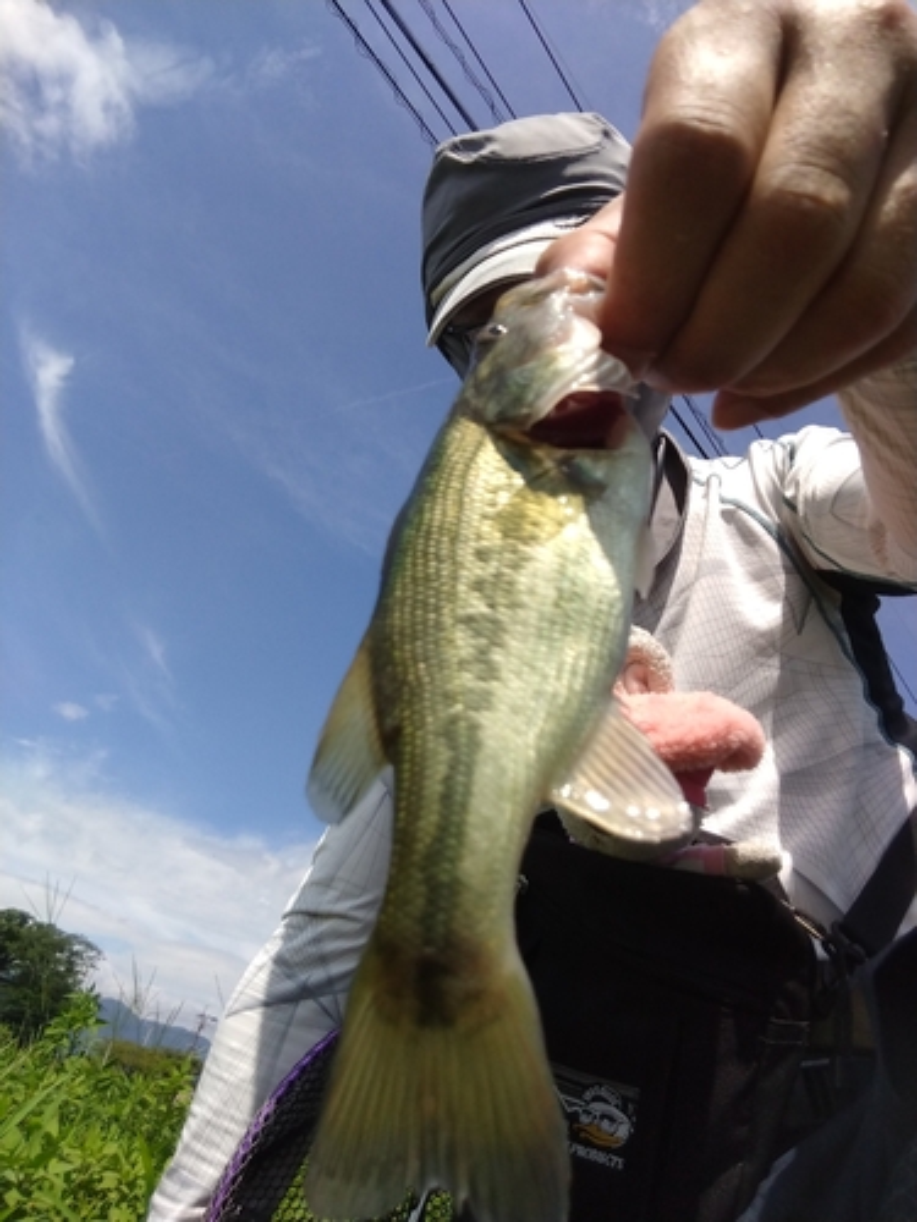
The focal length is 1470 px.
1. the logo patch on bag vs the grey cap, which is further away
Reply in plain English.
Comparing the grey cap and the logo patch on bag, the more distant object is the grey cap.
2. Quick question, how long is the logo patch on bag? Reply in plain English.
The length of the logo patch on bag is about 2.4 inches.
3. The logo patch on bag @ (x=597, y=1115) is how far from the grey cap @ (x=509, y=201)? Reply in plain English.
The Euclidean distance from the grey cap @ (x=509, y=201) to the logo patch on bag @ (x=597, y=1115) measures 30.7 inches.
